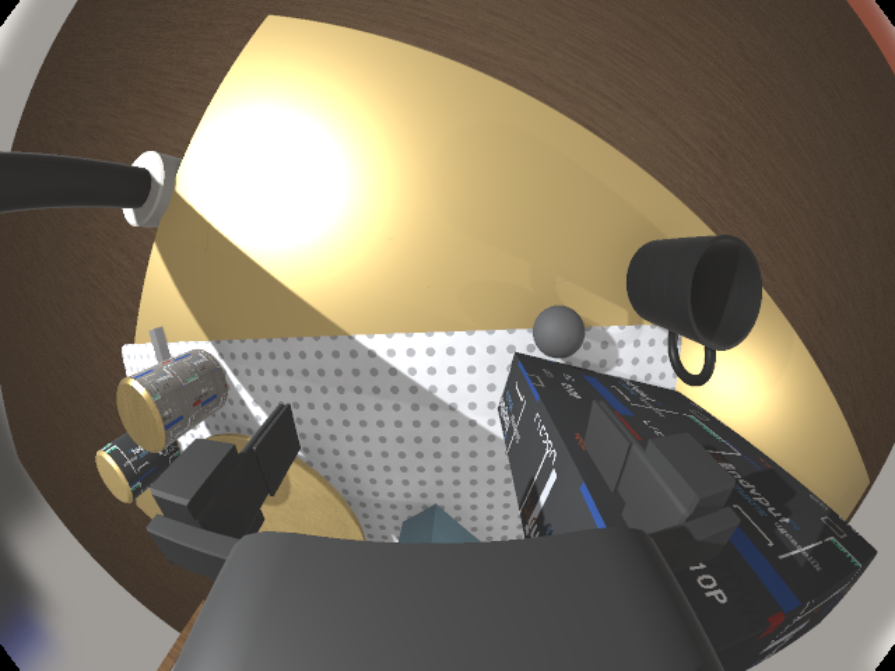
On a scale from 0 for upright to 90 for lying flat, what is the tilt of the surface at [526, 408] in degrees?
0
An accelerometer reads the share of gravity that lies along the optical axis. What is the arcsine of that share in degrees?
77
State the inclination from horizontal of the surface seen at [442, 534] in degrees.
90
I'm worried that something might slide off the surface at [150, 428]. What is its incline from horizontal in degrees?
1
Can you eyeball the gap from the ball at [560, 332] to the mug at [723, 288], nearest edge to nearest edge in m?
0.056
